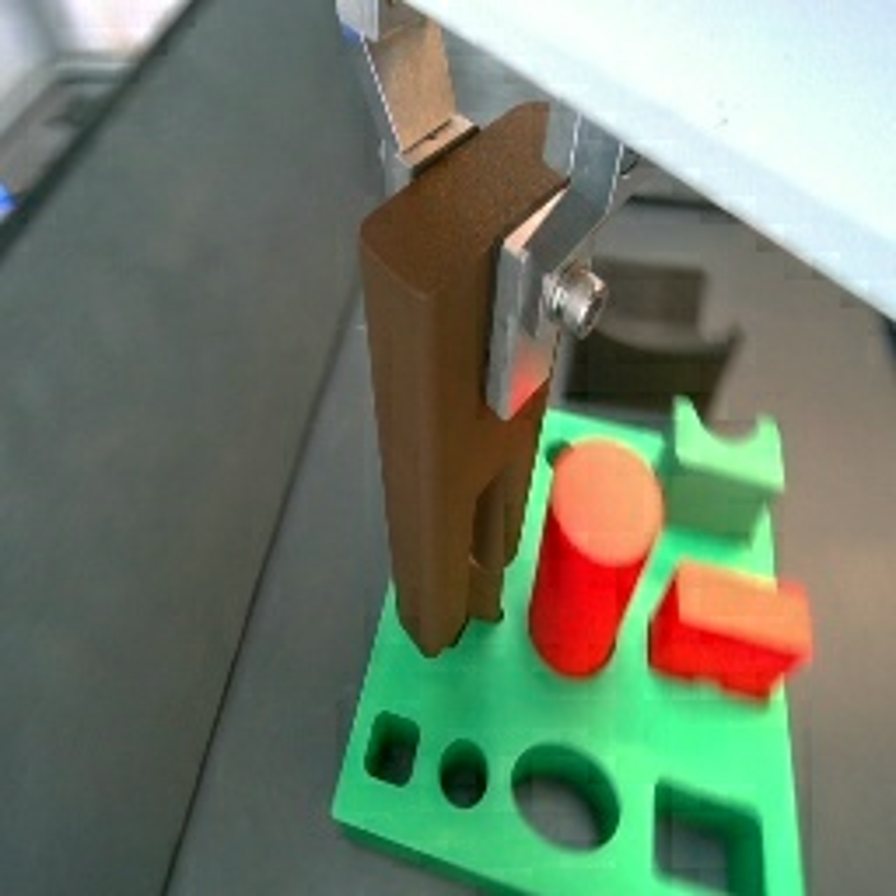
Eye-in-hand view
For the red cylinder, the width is 46 mm.
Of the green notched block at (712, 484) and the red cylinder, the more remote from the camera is the green notched block.
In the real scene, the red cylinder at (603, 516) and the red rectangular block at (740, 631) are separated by 90 mm, point to point.
